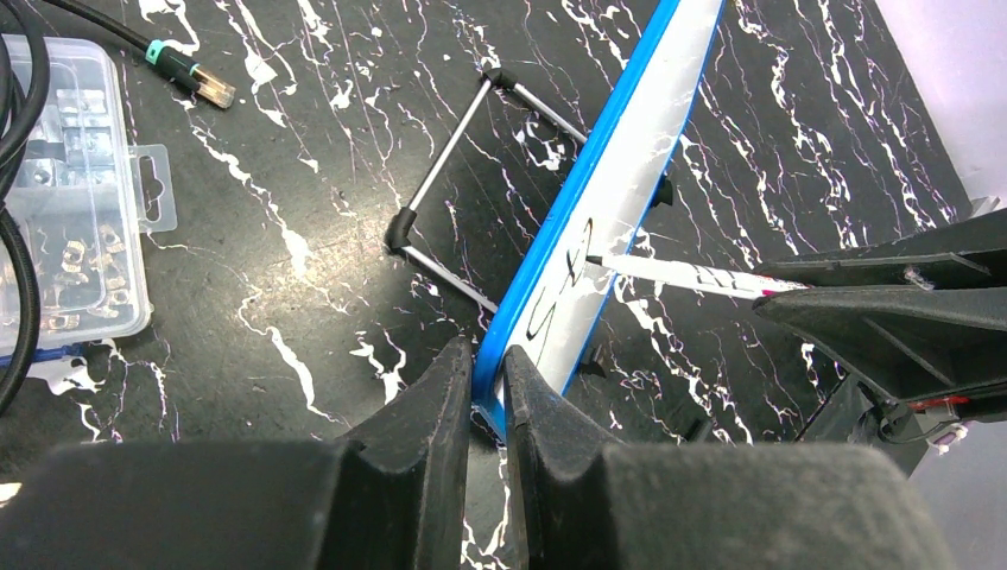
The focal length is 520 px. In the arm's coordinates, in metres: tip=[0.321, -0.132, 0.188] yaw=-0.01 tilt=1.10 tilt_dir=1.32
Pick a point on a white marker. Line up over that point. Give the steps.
White marker: pixel (742, 285)
Where the gripper would land: (364, 363)
Offset right in the image ≈ 0.117 m
Offset up in the image ≈ 0.029 m
Image right, in the arm's axes = (cos(yaw), sin(yaw)) = (cos(-0.01), sin(-0.01)) = (1.000, -0.010)
Image up, in the arm's axes = (-sin(yaw), cos(yaw)) = (0.010, 1.000)
Move = offset right × image right + offset up × image up = 0.117 × (1.000, -0.010) + 0.029 × (0.010, 1.000) = (0.117, 0.028) m
Goal = tip + move = (0.321, -0.132) + (0.117, 0.028) = (0.438, -0.104) m
Length of the move = √(0.117² + 0.028²) = 0.120 m
Lined up already (within 0.02 m)? 0.120 ≥ 0.02, so no
